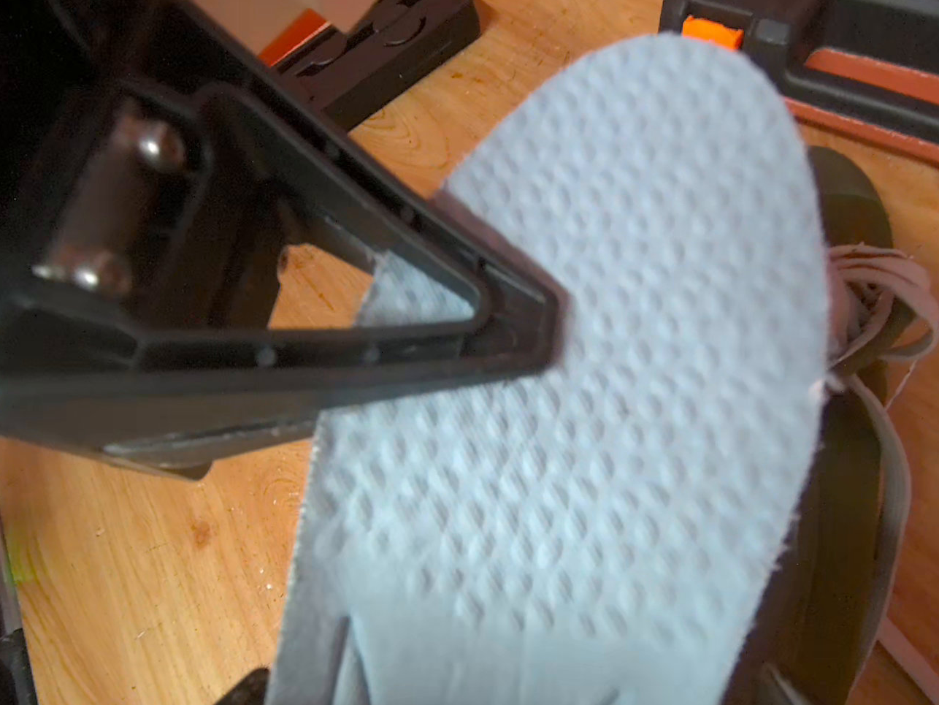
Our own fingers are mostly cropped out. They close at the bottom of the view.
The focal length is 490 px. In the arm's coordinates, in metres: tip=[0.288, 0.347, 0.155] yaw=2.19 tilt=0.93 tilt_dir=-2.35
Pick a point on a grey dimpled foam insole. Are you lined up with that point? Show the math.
Grey dimpled foam insole: at (545, 527)
Going straight down, the gripper lands at: (521, 692)
Gap right in the picture ~ 0.009 m
Gap up in the picture ~ 0.024 m
Picture right, in the arm's axes = (cos(yaw), sin(yaw)) = (cos(2.19), sin(2.19)) = (-0.580, 0.814)
Picture up, in the arm's axes = (-sin(yaw), cos(yaw)) = (-0.814, -0.580)
Move = gap right * picture right + gap up * picture up = 0.009 * (-0.580, 0.814) + 0.024 * (-0.814, -0.580) = (-0.025, -0.007) m
New position = tip + move = (0.288, 0.347) + (-0.025, -0.007) = (0.263, 0.340) m
Distance to move = sqrt((-0.025)**2 + (-0.007)**2) = 0.026 m
Lined up (within 0.02 m)? 0.026 >= 0.02, so no
